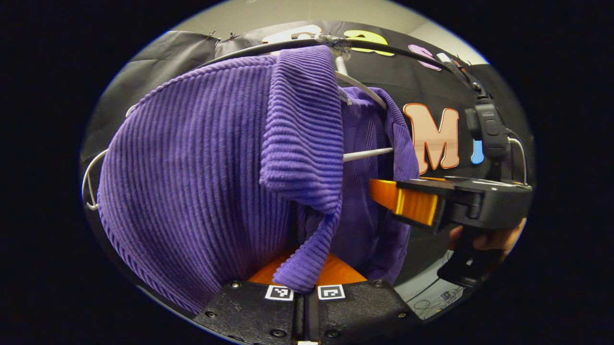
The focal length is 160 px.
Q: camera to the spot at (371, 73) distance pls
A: 15.5 in.
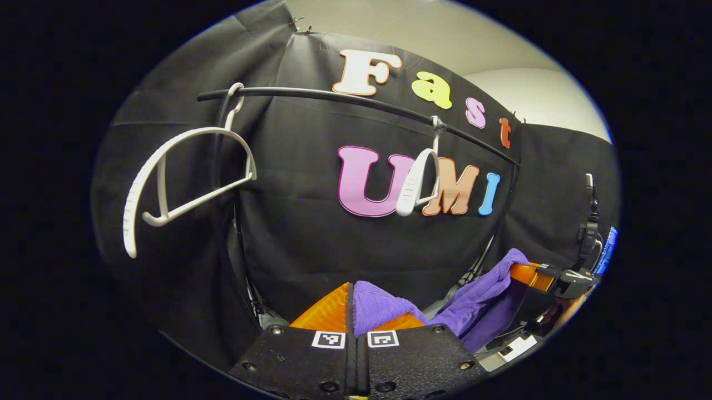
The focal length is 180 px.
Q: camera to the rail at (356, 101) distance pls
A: 9.3 in.
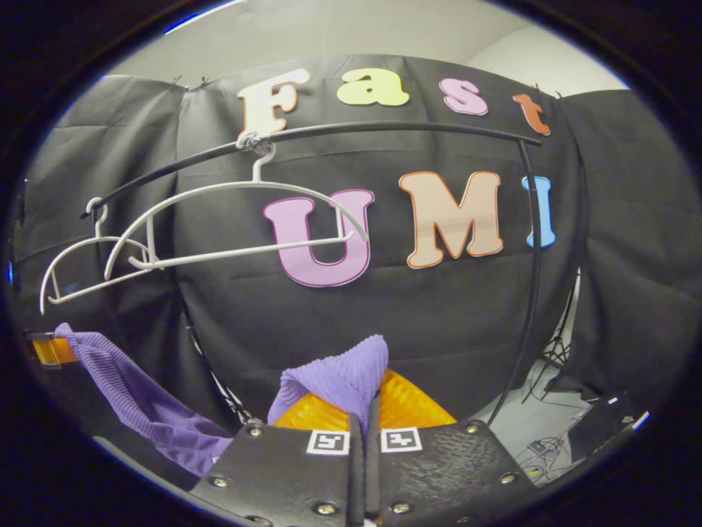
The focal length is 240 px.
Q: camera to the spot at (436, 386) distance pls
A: 29.3 in.
